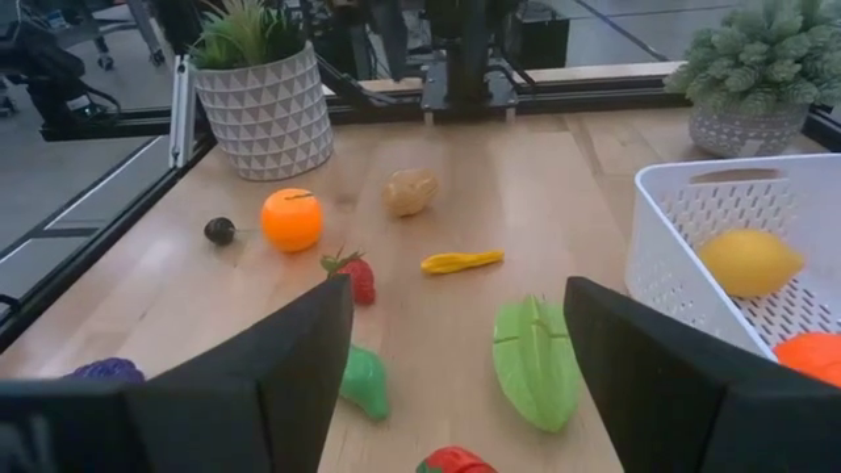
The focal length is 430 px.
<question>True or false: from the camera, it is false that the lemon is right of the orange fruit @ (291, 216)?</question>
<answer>false</answer>
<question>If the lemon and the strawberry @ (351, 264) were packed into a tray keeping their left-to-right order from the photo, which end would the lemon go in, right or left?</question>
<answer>right</answer>
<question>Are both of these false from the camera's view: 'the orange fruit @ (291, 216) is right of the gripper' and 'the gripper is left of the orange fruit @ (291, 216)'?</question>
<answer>yes</answer>
